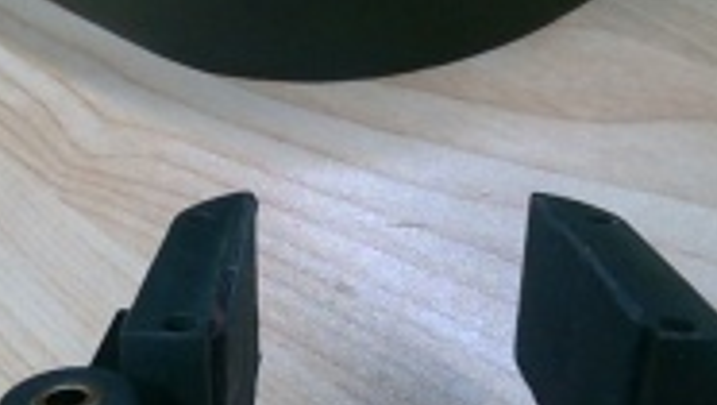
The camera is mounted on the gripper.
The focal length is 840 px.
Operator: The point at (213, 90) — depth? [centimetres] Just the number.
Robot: 16.6
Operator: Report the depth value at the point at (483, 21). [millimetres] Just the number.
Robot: 155
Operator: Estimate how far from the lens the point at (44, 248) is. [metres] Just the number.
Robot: 0.150
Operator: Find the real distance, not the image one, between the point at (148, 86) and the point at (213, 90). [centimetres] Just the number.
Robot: 1.5
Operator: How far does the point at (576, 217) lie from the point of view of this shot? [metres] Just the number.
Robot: 0.095
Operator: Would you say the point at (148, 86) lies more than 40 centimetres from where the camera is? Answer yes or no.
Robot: no
